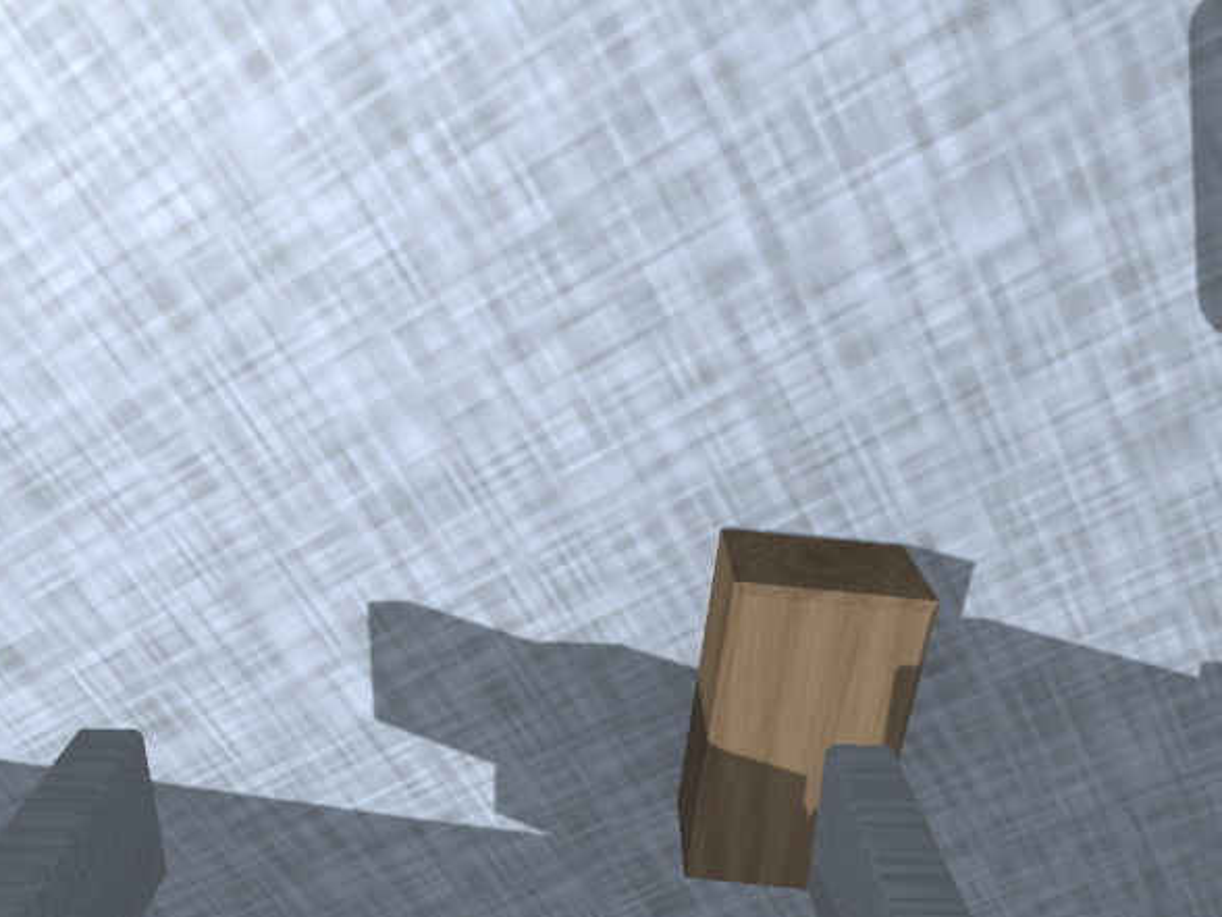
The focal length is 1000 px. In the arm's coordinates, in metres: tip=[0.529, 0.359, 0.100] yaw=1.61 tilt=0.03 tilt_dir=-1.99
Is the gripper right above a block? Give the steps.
Block: pixel (792, 693)
Where the gripper would land: (517, 623)
Gap right in the image ≈ 0.041 m
Gap up in the image ≈ 0.001 m
Image right, in the arm's axes = (cos(yaw), sin(yaw)) = (cos(1.61), sin(1.61)) = (-0.039, 0.999)
Image up, in the arm's axes = (-sin(yaw), cos(yaw)) = (-0.999, -0.039)
Move = gap right * image right + gap up * image up = 0.041 * (-0.039, 0.999) + 0.001 * (-0.999, -0.039) = (-0.003, 0.041) m
Target = tip + move = (0.529, 0.359) + (-0.003, 0.041) = (0.526, 0.400) m
Distance to move = sqrt((-0.003)^2 + 0.041^2) = 0.041 m
Lined up (within 0.02 m)? 0.041 >= 0.02, so no
